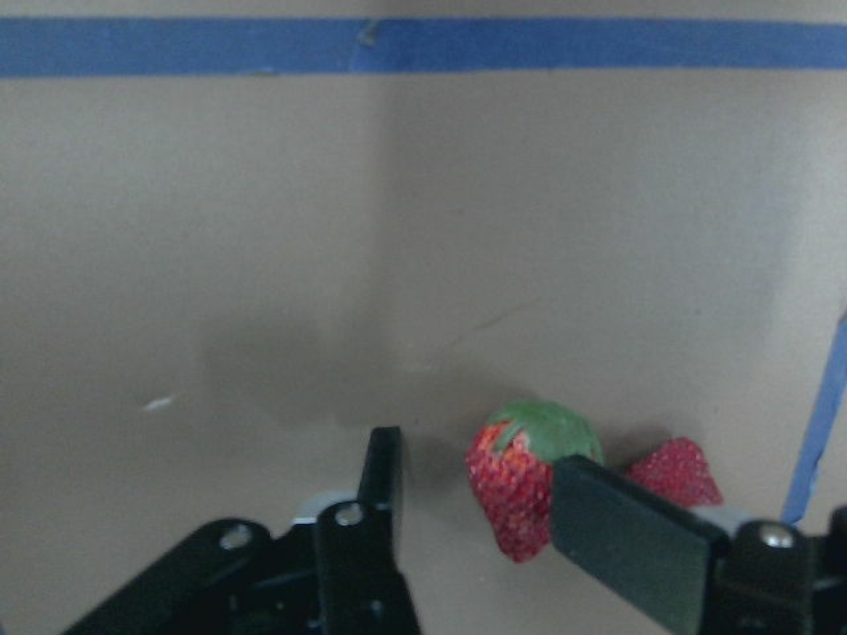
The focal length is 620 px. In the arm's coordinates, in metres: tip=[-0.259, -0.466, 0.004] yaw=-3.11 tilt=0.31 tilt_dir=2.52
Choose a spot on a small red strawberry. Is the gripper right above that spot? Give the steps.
Small red strawberry: at (527, 435)
Spot straight below the gripper: (478, 465)
Offset right in the image: about 0.008 m
Offset up in the image: about 0.015 m
Image right, in the arm's axes = (cos(yaw), sin(yaw)) = (cos(-3.11), sin(-3.11)) = (-1.000, -0.032)
Image up, in the arm's axes = (-sin(yaw), cos(yaw)) = (0.032, -1.000)
Move = offset right * image right + offset up * image up = 0.008 * (-1.000, -0.032) + 0.015 * (0.032, -1.000) = (-0.008, -0.015) m
New position = tip + move = (-0.259, -0.466) + (-0.008, -0.015) = (-0.267, -0.481) m
Length of the move = sqrt((-0.008)^2 + (-0.015)^2) = 0.017 m
Lined up (within 0.02 m)? 0.017 < 0.02, so yes
